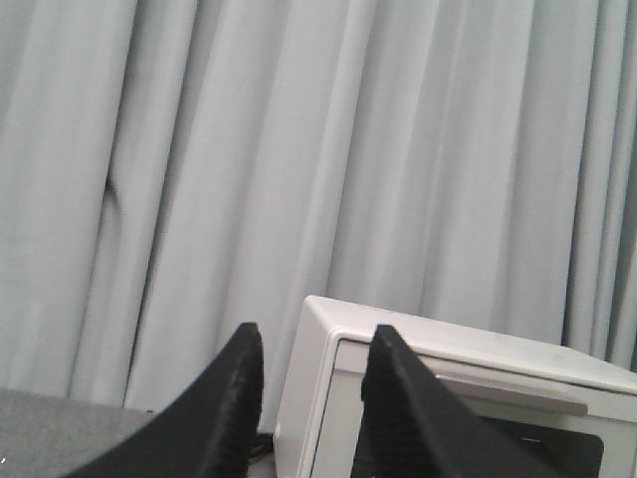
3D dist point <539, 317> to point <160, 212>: 603 mm
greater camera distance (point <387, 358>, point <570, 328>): point <570, 328>
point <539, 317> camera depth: 784 mm
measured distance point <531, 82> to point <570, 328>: 392 mm
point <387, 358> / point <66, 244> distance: 663 mm
